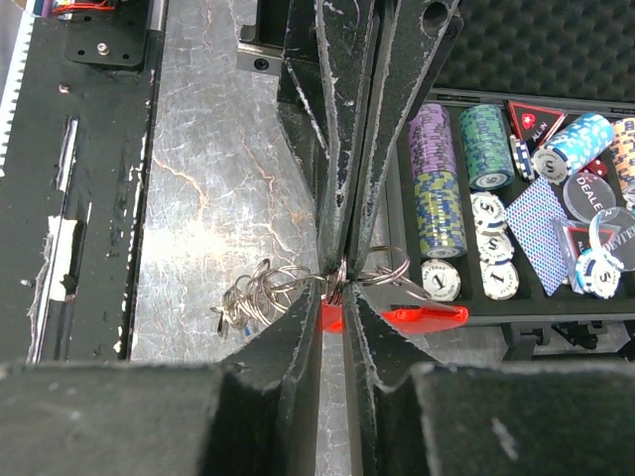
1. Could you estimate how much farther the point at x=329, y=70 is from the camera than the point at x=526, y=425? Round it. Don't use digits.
nine centimetres
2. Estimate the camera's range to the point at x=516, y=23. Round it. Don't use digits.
forty centimetres
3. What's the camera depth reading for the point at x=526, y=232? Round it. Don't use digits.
thirty-five centimetres
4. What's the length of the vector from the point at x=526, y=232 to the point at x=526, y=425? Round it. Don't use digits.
thirty-six centimetres
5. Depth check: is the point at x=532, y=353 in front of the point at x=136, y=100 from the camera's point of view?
yes
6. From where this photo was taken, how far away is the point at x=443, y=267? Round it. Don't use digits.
thirty-six centimetres
